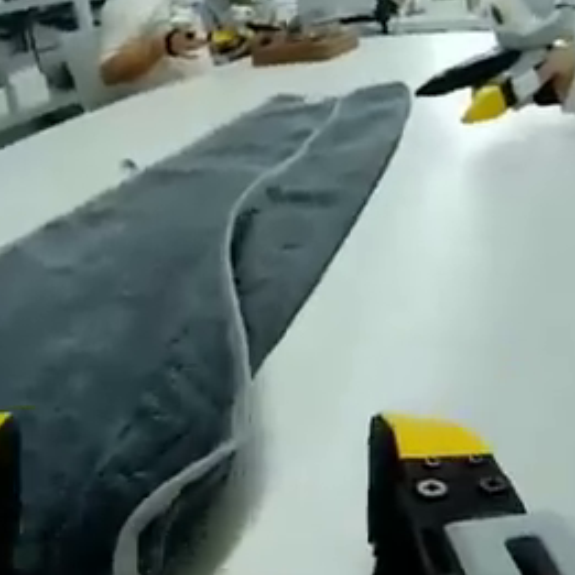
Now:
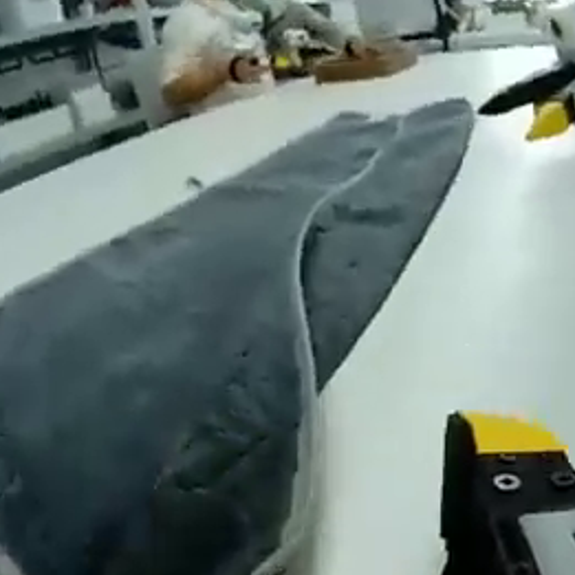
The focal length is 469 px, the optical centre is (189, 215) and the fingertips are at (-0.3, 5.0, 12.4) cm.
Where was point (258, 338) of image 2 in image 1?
[192, 321]
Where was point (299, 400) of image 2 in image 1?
[233, 383]
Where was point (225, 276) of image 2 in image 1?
[159, 259]
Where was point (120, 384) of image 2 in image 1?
[57, 369]
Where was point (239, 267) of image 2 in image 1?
[172, 250]
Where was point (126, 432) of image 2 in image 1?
[64, 417]
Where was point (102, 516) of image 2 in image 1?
[41, 502]
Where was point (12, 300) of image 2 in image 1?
out of view
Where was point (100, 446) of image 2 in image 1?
[38, 431]
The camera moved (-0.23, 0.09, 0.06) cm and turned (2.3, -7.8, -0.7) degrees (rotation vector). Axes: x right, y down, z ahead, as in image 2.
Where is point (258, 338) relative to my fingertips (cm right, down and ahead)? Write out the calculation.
Same point in image 1: (192, 321)
Lens distortion: small
With the camera's turn undone = (192, 321) rotated by (-2.3, 7.8, 0.7) degrees = (255, 343)
Parallax in y = 343 − 338 = 5 px, too small to triangulate
Depth ≈ 22.5 cm
Right of the camera ≈ 3.4 cm
Down from the camera ≈ 6.1 cm
From the fingertips = (right, down, depth) − fingertips = (3.4, 6.1, 22.5) − (-0.3, 5.0, 12.4) = (3.7, 1.1, 10.1) cm
Between the fingers? no
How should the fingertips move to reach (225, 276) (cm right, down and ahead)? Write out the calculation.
Same point in image 1: (159, 259)
Lens distortion: small
With the camera's turn undone = (159, 259) rotated by (-2.3, 7.8, 0.7) degrees = (222, 278)
Parallax in x = 222 − 225 = -3 px, too small to triangulate
Depth ≈ 30.1 cm
Right of the camera = (x − centre x) × depth / focal length = (225 − 189) × 30.1 / 469 = 2.3 cm
Down from the camera = (y − centre y) × depth / focal length = (276 − 215) × 30.1 / 469 = 3.9 cm
From the fingertips = (right, down, depth) − fingertips = (2.3, 3.9, 30.1) − (-0.3, 5.0, 12.4) = (2.6, -1.1, 17.7) cm
Between the fingers? no
